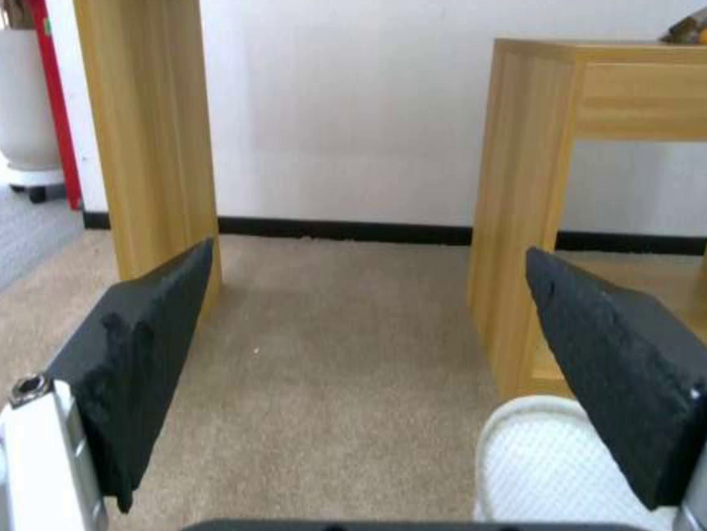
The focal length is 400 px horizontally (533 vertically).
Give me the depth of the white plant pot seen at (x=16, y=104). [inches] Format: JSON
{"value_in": 54}
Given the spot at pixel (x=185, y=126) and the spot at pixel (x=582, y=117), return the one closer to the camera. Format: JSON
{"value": "spot at pixel (x=582, y=117)"}
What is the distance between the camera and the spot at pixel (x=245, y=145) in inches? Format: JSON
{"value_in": 50}
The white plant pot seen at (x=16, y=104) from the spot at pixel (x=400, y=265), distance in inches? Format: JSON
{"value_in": 56}
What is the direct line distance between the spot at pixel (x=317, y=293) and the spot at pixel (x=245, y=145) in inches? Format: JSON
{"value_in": 18}
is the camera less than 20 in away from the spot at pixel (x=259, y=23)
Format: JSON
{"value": false}
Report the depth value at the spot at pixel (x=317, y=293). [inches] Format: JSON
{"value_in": 42}
